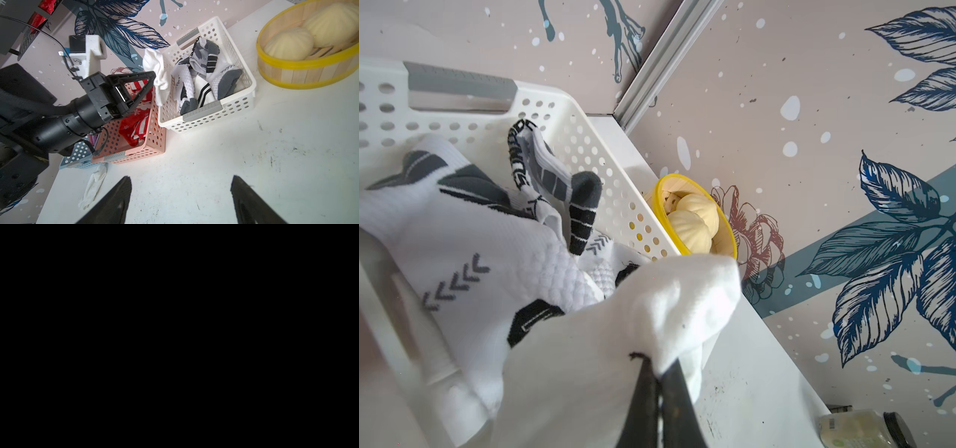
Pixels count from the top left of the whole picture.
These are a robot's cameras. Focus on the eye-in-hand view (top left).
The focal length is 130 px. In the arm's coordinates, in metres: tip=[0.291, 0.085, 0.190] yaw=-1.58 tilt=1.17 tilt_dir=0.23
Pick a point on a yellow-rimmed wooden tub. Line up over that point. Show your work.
Yellow-rimmed wooden tub: pixel (291, 64)
Spot straight below the gripper: (231, 199)
Error right in the image ≈ 0.154 m
Error up in the image ≈ 0.172 m
Image right, in the arm's axes = (cos(yaw), sin(yaw)) = (cos(-1.58), sin(-1.58)) = (-0.009, -1.000)
Image up, in the arm's axes = (-sin(yaw), cos(yaw)) = (1.000, -0.009)
Move = error right × image right + error up × image up = 0.154 × (-0.009, -1.000) + 0.172 × (1.000, -0.009) = (0.171, -0.156) m
New position = tip + move = (0.291, 0.085) + (0.171, -0.156) = (0.462, -0.071) m
Distance to move = √(0.171² + (-0.156)²) = 0.231 m
Lined up before the move (within 0.02 m)? 0.231 ≥ 0.02, so no
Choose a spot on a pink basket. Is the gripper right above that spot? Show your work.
Pink basket: pixel (135, 149)
Spot straight below the gripper: (231, 199)
Error right in the image ≈ -0.171 m
Error up in the image ≈ 0.088 m
Image right, in the arm's axes = (cos(yaw), sin(yaw)) = (cos(-1.58), sin(-1.58)) = (-0.009, -1.000)
Image up, in the arm's axes = (-sin(yaw), cos(yaw)) = (1.000, -0.009)
Move = error right × image right + error up × image up = -0.171 × (-0.009, -1.000) + 0.088 × (1.000, -0.009) = (0.090, 0.170) m
New position = tip + move = (0.291, 0.085) + (0.090, 0.170) = (0.381, 0.255) m
Distance to move = √(0.090² + 0.170²) = 0.192 m
Lined up (within 0.02 m)? 0.192 ≥ 0.02, so no
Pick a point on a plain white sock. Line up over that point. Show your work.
Plain white sock: pixel (158, 77)
Spot straight below the gripper: (231, 199)
Error right in the image ≈ -0.061 m
Error up in the image ≈ 0.172 m
Image right, in the arm's axes = (cos(yaw), sin(yaw)) = (cos(-1.58), sin(-1.58)) = (-0.009, -1.000)
Image up, in the arm's axes = (-sin(yaw), cos(yaw)) = (1.000, -0.009)
Move = error right × image right + error up × image up = -0.061 × (-0.009, -1.000) + 0.172 × (1.000, -0.009) = (0.173, 0.059) m
New position = tip + move = (0.291, 0.085) + (0.173, 0.059) = (0.464, 0.144) m
Distance to move = √(0.173² + 0.059²) = 0.183 m
Lined up before the move (within 0.02 m)? 0.183 ≥ 0.02, so no
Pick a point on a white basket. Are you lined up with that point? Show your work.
White basket: pixel (233, 108)
Spot straight below the gripper: (231, 199)
Error right in the image ≈ 0.046 m
Error up in the image ≈ 0.143 m
Image right, in the arm's axes = (cos(yaw), sin(yaw)) = (cos(-1.58), sin(-1.58)) = (-0.009, -1.000)
Image up, in the arm's axes = (-sin(yaw), cos(yaw)) = (1.000, -0.009)
Move = error right × image right + error up × image up = 0.046 × (-0.009, -1.000) + 0.143 × (1.000, -0.009) = (0.143, -0.047) m
New position = tip + move = (0.291, 0.085) + (0.143, -0.047) = (0.434, 0.038) m
Distance to move = √(0.143² + (-0.047)²) = 0.151 m
Lined up (within 0.02 m)? 0.151 ≥ 0.02, so no
